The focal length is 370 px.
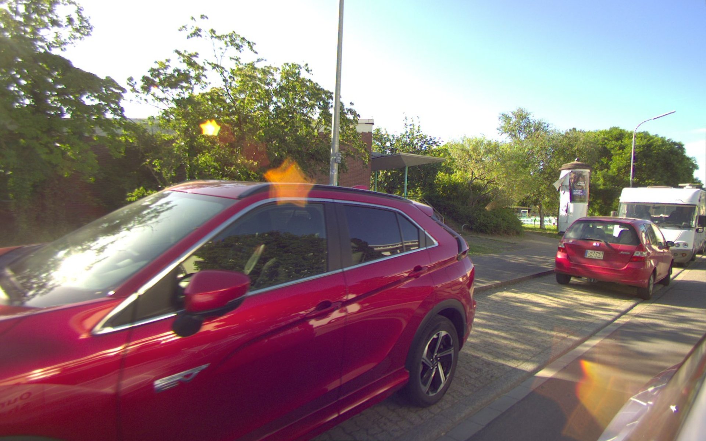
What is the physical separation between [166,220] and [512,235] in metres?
18.7

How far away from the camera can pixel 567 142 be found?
25.0 m

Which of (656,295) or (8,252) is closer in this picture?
(8,252)

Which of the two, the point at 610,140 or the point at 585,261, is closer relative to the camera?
the point at 585,261

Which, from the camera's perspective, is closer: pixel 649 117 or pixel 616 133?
pixel 649 117

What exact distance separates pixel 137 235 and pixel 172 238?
21 centimetres

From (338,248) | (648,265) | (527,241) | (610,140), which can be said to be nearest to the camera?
(338,248)

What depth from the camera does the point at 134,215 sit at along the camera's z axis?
1.97 metres

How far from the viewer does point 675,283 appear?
27.9 feet

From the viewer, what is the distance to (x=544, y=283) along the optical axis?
776 centimetres

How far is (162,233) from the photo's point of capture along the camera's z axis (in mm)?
1676

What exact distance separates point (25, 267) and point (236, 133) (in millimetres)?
10001

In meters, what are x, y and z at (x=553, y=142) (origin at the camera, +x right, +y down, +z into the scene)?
(14.41, -4.98, 25.65)

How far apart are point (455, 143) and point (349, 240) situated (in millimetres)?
16867

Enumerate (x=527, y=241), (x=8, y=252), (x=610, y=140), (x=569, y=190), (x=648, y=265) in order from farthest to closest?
(x=610, y=140), (x=569, y=190), (x=527, y=241), (x=648, y=265), (x=8, y=252)

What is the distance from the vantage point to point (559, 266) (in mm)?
7774

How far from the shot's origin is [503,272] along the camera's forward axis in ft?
26.6

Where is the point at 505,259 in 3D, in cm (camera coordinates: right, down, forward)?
(431, 113, 998)

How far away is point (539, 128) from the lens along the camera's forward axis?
1097 inches

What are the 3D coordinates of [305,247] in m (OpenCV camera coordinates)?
(-0.44, 0.31, 3.74)

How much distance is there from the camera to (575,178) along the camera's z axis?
67.7 ft

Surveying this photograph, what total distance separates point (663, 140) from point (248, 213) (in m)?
36.3

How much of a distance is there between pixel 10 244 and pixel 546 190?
28978mm
